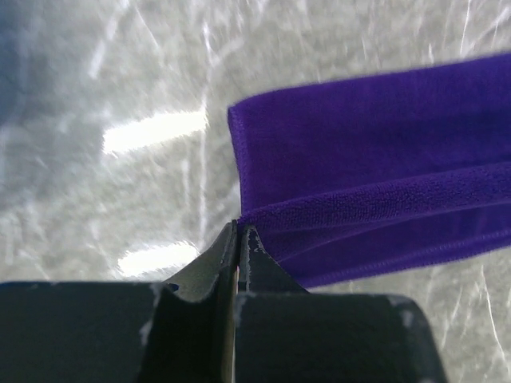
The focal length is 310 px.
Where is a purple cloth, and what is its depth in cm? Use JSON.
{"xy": [377, 175], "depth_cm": 23.2}
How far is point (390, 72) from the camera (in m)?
0.23
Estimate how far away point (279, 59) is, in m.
0.23
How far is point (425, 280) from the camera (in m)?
0.27
